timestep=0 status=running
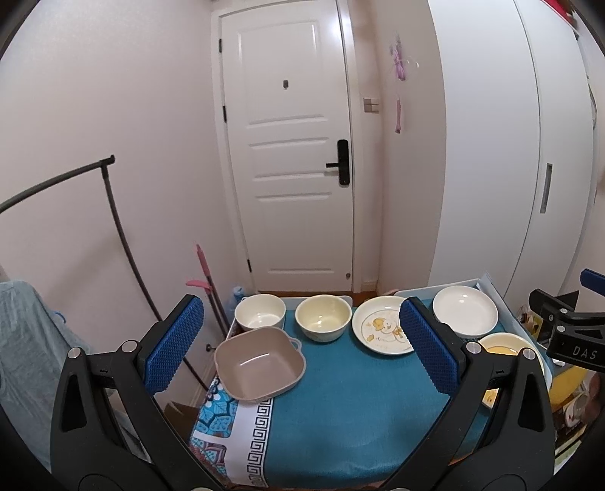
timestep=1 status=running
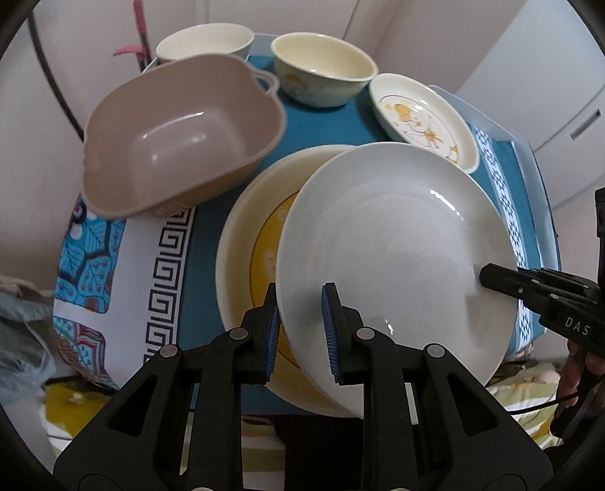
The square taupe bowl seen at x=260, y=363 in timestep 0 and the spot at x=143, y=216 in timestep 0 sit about 57.4cm from each other.
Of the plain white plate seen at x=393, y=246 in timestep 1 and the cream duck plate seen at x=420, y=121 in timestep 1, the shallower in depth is the plain white plate.
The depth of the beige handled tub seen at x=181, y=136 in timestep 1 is 22.7cm.
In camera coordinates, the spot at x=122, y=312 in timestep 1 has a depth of 15.7cm.
